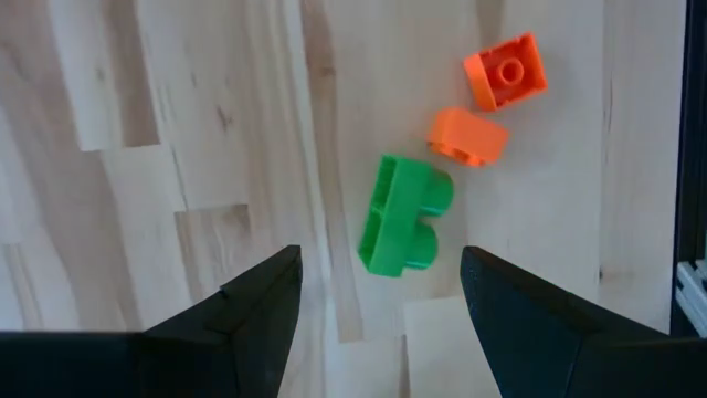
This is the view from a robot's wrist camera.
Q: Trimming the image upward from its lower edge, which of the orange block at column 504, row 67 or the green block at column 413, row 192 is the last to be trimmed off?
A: the orange block
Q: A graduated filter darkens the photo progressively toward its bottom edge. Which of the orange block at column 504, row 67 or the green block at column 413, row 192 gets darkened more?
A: the green block
